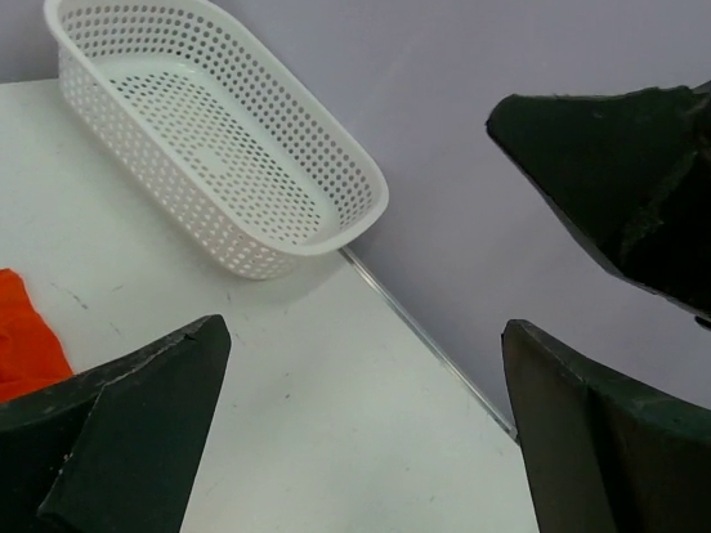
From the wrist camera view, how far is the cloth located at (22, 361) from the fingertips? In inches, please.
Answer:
12.2 in
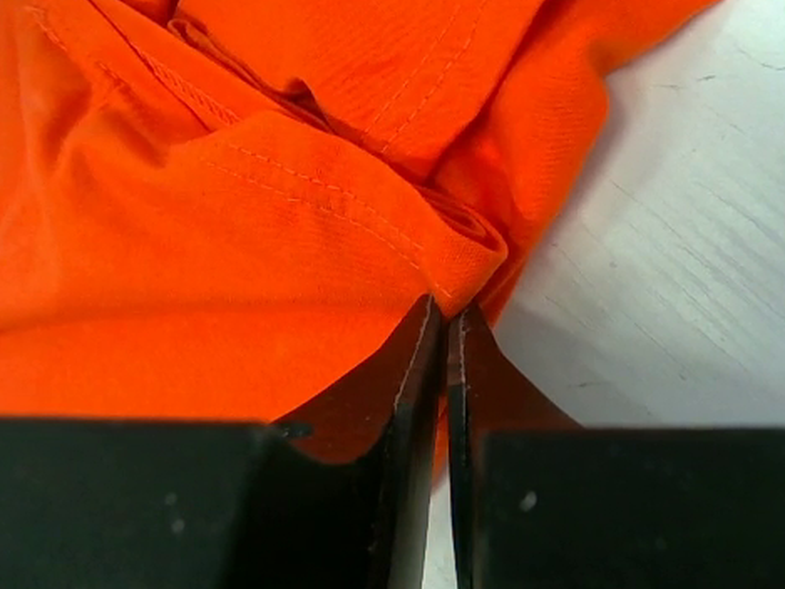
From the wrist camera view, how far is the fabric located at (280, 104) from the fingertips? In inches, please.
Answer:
2.6 in
